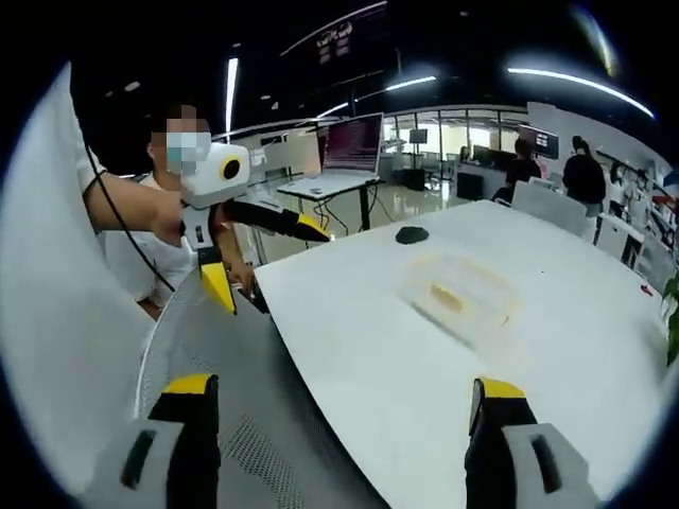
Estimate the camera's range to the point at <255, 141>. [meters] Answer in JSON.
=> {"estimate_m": 4.74}
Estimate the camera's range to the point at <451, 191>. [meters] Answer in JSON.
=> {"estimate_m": 4.49}
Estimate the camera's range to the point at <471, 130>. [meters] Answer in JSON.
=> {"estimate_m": 4.02}
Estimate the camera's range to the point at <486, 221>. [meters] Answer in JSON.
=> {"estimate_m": 0.73}
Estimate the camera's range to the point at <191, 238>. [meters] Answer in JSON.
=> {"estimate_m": 0.18}
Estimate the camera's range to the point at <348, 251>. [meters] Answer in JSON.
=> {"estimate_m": 0.59}
